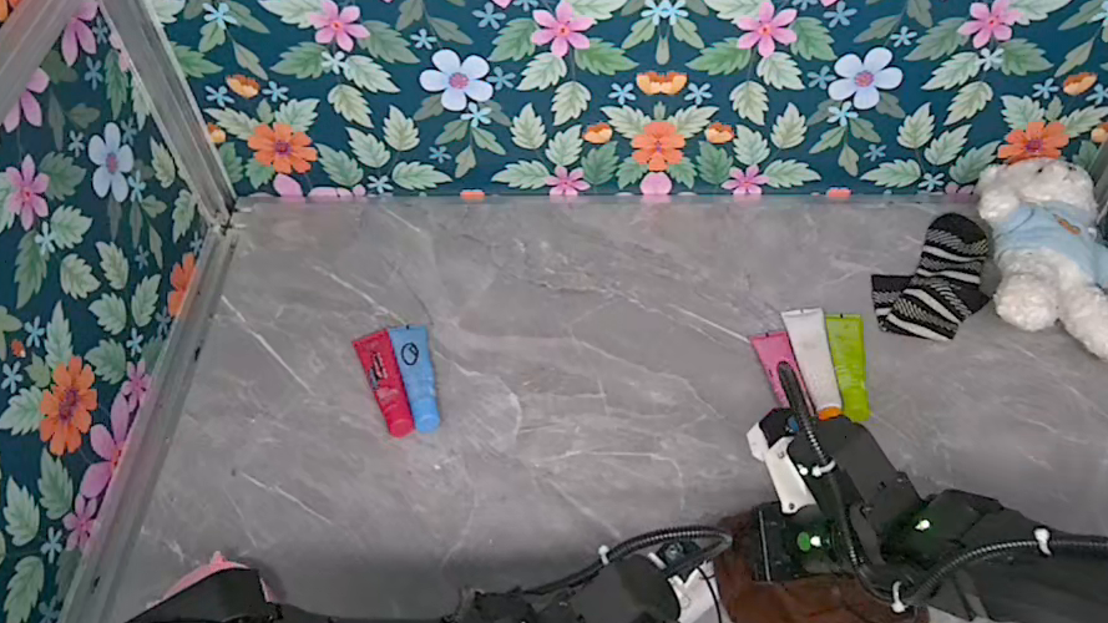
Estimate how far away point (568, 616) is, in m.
0.66
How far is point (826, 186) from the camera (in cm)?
125.0
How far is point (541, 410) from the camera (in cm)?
102.6
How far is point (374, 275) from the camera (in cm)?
114.5
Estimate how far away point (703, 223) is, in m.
1.21
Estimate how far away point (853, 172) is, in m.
1.23
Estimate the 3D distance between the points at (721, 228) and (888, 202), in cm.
24.1
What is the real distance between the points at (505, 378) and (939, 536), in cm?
54.7
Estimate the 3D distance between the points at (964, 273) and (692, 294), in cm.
33.3
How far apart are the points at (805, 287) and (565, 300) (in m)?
0.30
